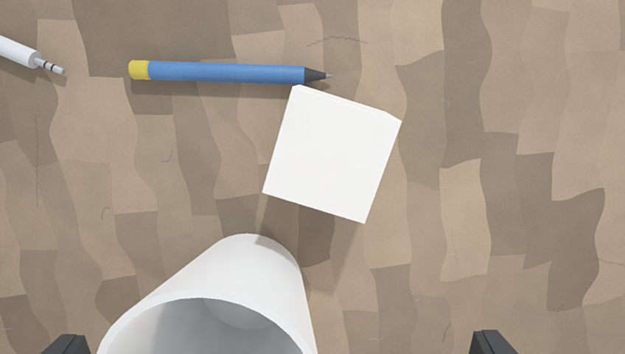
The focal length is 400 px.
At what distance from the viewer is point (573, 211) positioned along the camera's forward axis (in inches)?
7.89

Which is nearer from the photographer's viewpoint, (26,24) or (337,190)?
(337,190)

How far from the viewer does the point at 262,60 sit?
0.188 metres

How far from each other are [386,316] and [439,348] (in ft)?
0.118

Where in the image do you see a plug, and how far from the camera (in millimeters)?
(26, 55), 183 millimeters

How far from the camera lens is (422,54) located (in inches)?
7.28

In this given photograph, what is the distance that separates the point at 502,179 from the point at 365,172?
0.085 m

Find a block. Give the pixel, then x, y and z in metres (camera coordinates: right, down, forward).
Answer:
(330, 153), at (0.007, -0.009, 0.154)

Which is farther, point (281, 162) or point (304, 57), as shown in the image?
point (304, 57)

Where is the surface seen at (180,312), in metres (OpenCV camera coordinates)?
(-0.064, 0.066, 0.194)

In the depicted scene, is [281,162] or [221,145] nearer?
[281,162]

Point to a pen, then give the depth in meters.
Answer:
(224, 72), 0.181 meters

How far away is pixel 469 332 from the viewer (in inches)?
8.63

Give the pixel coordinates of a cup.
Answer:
(220, 322)

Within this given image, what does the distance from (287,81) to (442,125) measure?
0.077m

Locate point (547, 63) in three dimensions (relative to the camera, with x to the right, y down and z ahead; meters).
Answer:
(0.108, -0.052, 0.184)

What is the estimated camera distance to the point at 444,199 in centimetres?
20.1

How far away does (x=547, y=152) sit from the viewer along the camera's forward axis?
7.63 inches

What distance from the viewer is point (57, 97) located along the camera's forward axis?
7.69 inches

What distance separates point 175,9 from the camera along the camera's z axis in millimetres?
184

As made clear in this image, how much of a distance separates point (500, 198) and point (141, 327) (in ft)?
0.573
